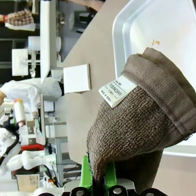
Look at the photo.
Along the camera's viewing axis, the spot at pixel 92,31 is 799 millimetres out.
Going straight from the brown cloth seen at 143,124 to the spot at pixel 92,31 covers 734 millimetres.
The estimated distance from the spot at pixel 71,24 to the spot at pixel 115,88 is 3115 millimetres.
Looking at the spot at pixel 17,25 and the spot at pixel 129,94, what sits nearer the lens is the spot at pixel 129,94.
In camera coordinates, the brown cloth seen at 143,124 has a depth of 121 millimetres.
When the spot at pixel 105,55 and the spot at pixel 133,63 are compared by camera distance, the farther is the spot at pixel 105,55.
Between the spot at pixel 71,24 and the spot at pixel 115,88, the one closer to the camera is the spot at pixel 115,88.
